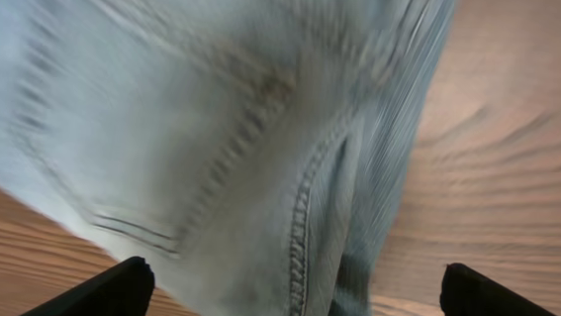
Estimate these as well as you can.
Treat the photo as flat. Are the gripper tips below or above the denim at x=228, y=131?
Below
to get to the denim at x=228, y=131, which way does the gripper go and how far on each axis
Left 4.2 centimeters / up 0.1 centimeters / forward 11.7 centimeters
